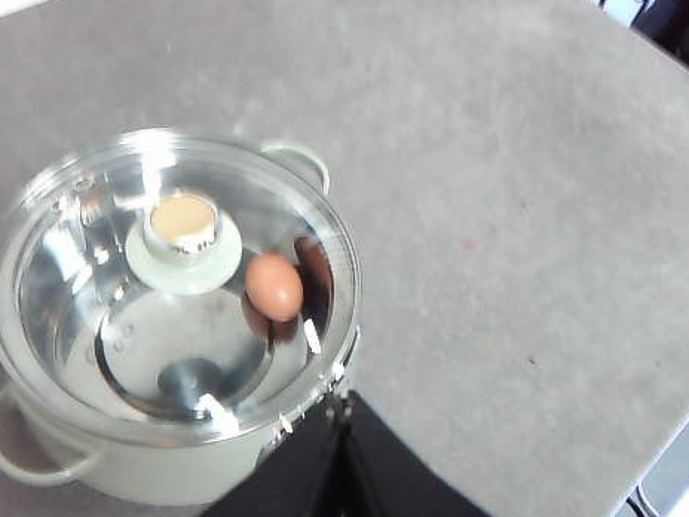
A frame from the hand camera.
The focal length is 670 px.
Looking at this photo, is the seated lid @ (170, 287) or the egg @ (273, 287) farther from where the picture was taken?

The egg, by depth.

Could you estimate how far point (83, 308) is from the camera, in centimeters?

I'd say 50.8cm.

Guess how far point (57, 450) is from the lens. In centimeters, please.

Somewhere near 42.8cm.

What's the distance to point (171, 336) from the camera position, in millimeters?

543mm.

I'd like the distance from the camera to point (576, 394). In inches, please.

Depth: 23.7in.

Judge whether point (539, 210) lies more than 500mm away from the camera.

yes

